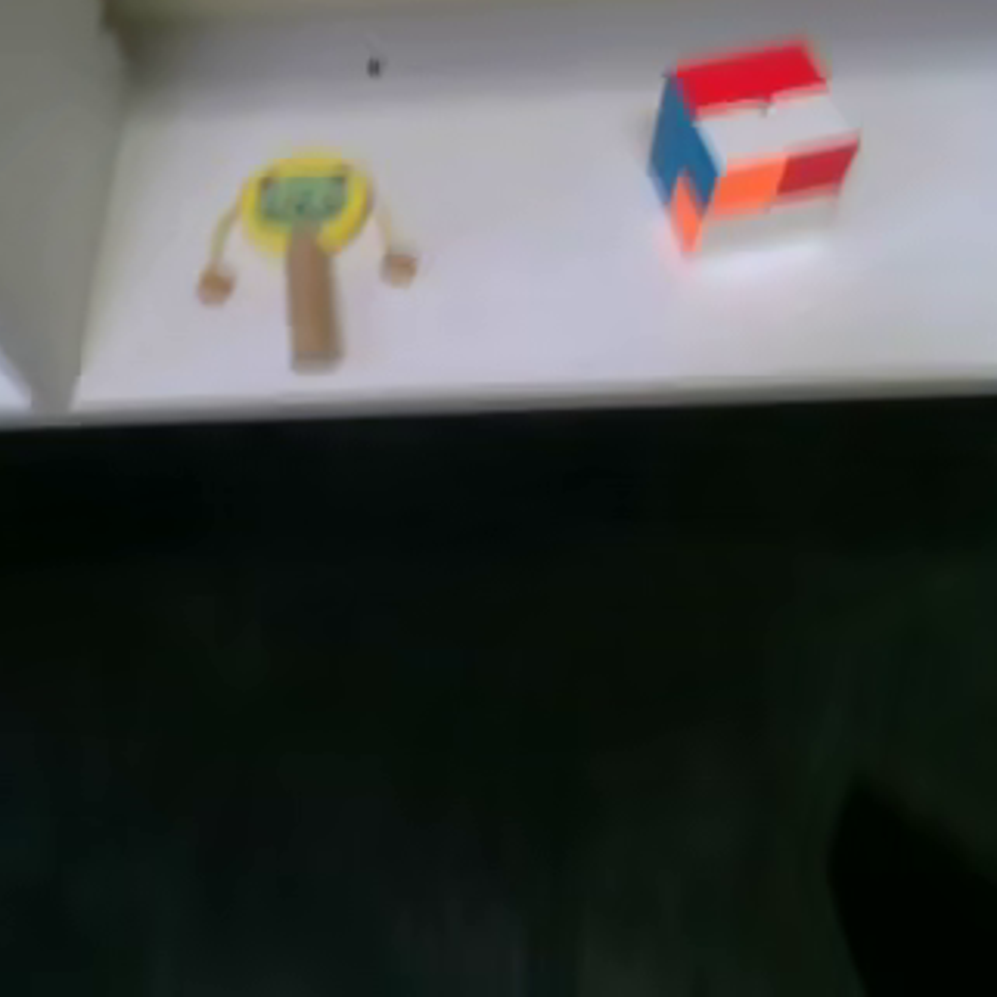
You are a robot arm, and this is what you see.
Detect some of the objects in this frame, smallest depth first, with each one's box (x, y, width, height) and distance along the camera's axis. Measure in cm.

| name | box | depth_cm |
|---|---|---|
| colorful puzzle cube | [652, 43, 208, 209] | 33.9 |
| yellow rattle drum | [199, 152, 220, 221] | 39.3 |

